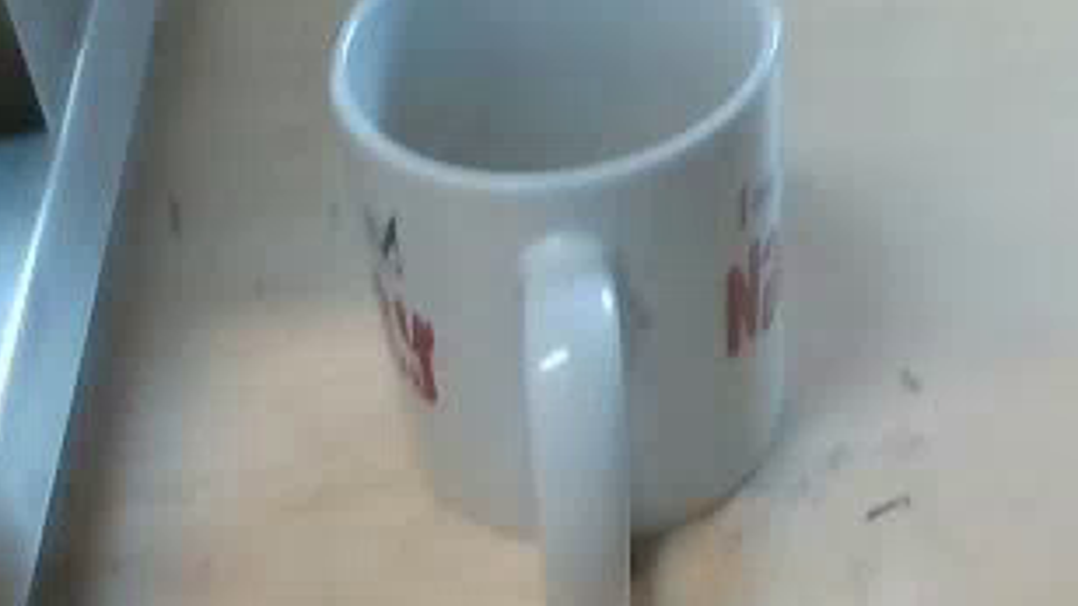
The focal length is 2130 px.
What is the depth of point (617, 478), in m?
0.370
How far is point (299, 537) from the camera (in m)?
0.444
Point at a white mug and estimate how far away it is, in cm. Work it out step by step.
Location: (554, 89)
Endpoints: (374, 271), (773, 267)
Span in pixels = √((773 - 374)² + (271 - 267)²) = 399 px
Actual span ≈ 7.4 cm
Distance from the camera = focal length × actual span / span in pixels = 2130 × 7.4 / 399 = 39.5 cm
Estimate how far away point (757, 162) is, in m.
0.380
